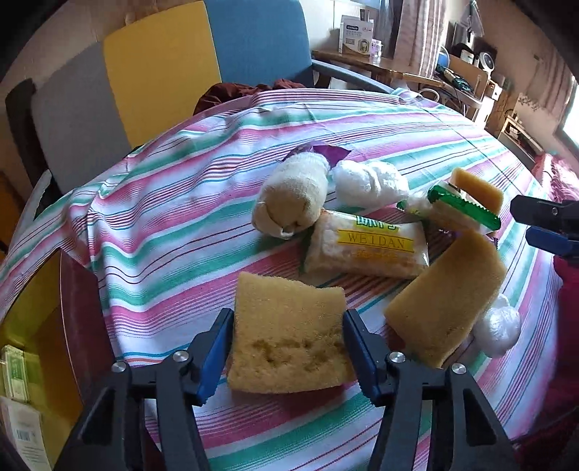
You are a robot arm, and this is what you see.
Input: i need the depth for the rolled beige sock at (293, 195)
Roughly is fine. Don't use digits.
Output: fifteen centimetres
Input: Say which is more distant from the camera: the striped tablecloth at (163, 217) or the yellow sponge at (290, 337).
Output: the striped tablecloth
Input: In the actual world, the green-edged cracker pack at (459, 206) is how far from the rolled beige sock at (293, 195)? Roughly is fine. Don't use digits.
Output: eleven centimetres
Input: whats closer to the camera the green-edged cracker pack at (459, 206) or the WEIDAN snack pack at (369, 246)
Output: the green-edged cracker pack
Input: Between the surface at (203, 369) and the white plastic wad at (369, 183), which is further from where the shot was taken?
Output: the white plastic wad at (369, 183)
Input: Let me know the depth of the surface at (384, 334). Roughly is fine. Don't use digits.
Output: fourteen centimetres
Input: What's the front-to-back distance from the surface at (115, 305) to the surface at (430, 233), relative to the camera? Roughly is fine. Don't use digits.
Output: five centimetres
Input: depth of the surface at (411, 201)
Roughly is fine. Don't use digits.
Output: seventeen centimetres
